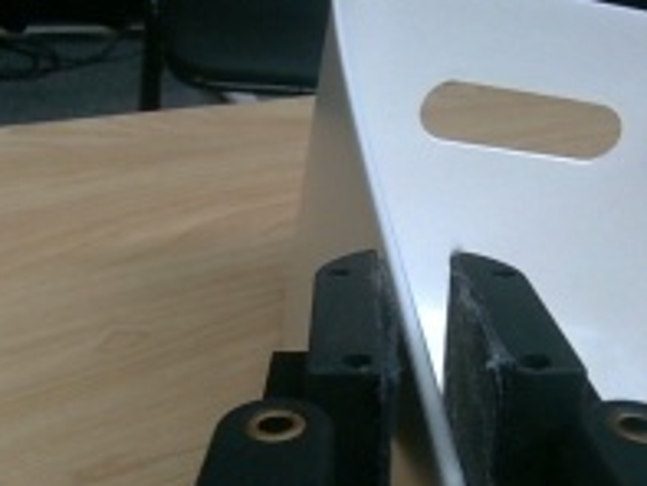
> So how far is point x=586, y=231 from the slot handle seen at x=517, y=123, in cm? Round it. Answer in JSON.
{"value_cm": 27}
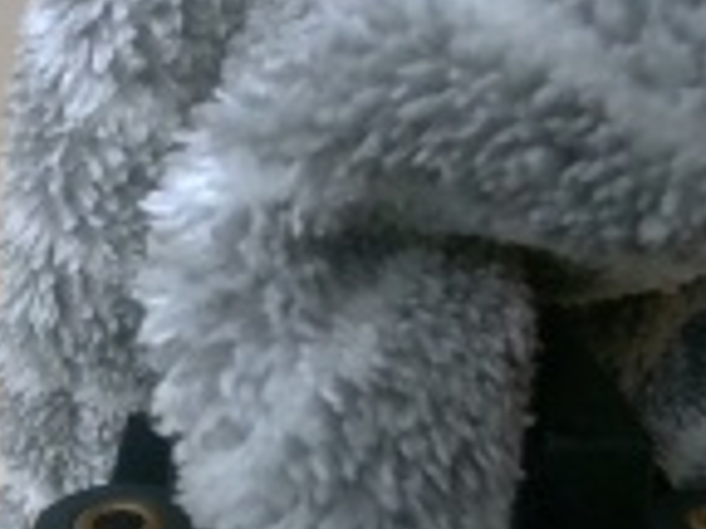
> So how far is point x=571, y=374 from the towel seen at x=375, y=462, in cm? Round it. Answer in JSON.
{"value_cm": 2}
